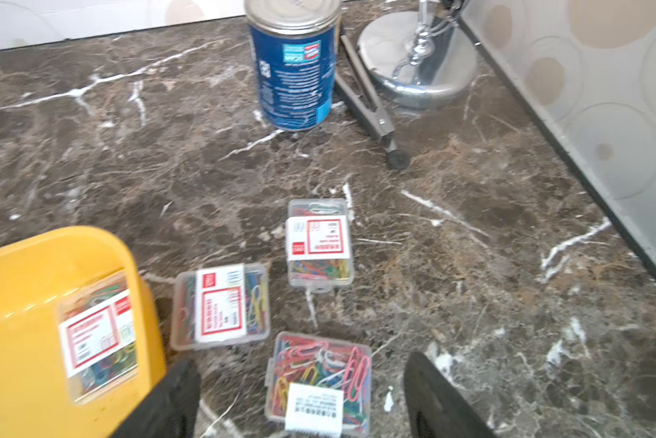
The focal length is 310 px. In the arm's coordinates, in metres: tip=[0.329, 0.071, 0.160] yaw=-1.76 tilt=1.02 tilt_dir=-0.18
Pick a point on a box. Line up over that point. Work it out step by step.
Box: pixel (318, 380)
Spot straight below the gripper: (308, 389)
Error right in the image ~ 0.006 m
Error up in the image ~ 0.004 m
Image right, in the arm's axes = (cos(yaw), sin(yaw)) = (cos(-1.76), sin(-1.76)) = (-0.188, -0.982)
Image up, in the arm's axes = (-sin(yaw), cos(yaw)) = (0.982, -0.188)
Move = error right * image right + error up * image up = 0.006 * (-0.188, -0.982) + 0.004 * (0.982, -0.188) = (0.003, -0.007) m
Target = tip + move = (0.329, 0.071) + (0.003, -0.007) = (0.332, 0.064) m
Length of the move = sqrt(0.003**2 + (-0.007)**2) = 0.008 m
Lined up to begin with (within 0.02 m)? 0.008 < 0.02, so yes
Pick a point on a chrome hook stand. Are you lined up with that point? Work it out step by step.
Chrome hook stand: pixel (416, 64)
Spot straight below the gripper: (308, 389)
Error right in the image ~ 0.128 m
Error up in the image ~ 0.305 m
Image right, in the arm's axes = (cos(yaw), sin(yaw)) = (cos(-1.76), sin(-1.76)) = (-0.188, -0.982)
Image up, in the arm's axes = (-sin(yaw), cos(yaw)) = (0.982, -0.188)
Move = error right * image right + error up * image up = 0.128 * (-0.188, -0.982) + 0.305 * (0.982, -0.188) = (0.275, -0.183) m
Target = tip + move = (0.329, 0.071) + (0.275, -0.183) = (0.604, -0.112) m
Length of the move = sqrt(0.275**2 + (-0.183)**2) = 0.330 m
Lined up (within 0.02 m)? 0.330 >= 0.02, so no
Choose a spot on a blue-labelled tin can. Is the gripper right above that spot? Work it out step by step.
Blue-labelled tin can: pixel (294, 49)
Spot straight below the gripper: (308, 389)
Error right in the image ~ -0.009 m
Error up in the image ~ 0.223 m
Image right, in the arm's axes = (cos(yaw), sin(yaw)) = (cos(-1.76), sin(-1.76)) = (-0.188, -0.982)
Image up, in the arm's axes = (-sin(yaw), cos(yaw)) = (0.982, -0.188)
Move = error right * image right + error up * image up = -0.009 * (-0.188, -0.982) + 0.223 * (0.982, -0.188) = (0.221, -0.033) m
Target = tip + move = (0.329, 0.071) + (0.221, -0.033) = (0.550, 0.038) m
Length of the move = sqrt(0.221**2 + (-0.033)**2) = 0.223 m
Lined up (within 0.02 m)? 0.223 >= 0.02, so no
